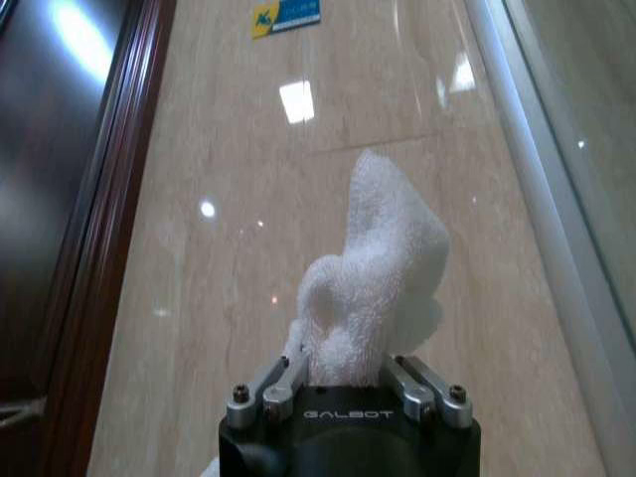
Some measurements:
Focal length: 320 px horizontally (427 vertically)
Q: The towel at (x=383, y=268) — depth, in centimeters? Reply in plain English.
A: The depth of the towel at (x=383, y=268) is 16.3 centimeters.
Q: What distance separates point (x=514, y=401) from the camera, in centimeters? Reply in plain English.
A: Seen from the camera, point (x=514, y=401) lies at a depth of 29.6 centimeters.
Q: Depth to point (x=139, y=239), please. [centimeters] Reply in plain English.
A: Point (x=139, y=239) has a depth from the camera of 43.6 centimeters.
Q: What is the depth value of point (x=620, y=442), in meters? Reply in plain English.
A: The estimated depth of point (x=620, y=442) from the camera is 0.250 meters.
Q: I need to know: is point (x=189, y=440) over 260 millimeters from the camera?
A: yes
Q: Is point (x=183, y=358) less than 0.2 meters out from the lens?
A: no
